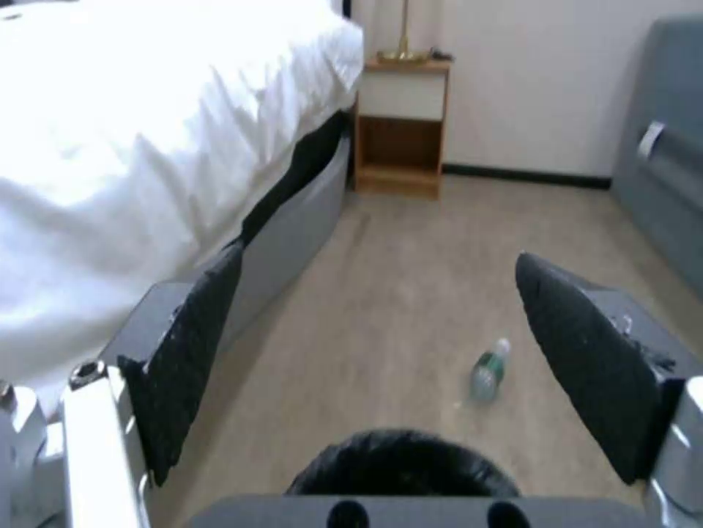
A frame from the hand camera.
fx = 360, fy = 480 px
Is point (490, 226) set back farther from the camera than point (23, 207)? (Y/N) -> Y
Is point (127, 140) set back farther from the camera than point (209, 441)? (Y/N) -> N
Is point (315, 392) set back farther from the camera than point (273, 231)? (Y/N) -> N
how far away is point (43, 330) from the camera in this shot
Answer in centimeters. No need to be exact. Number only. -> 34
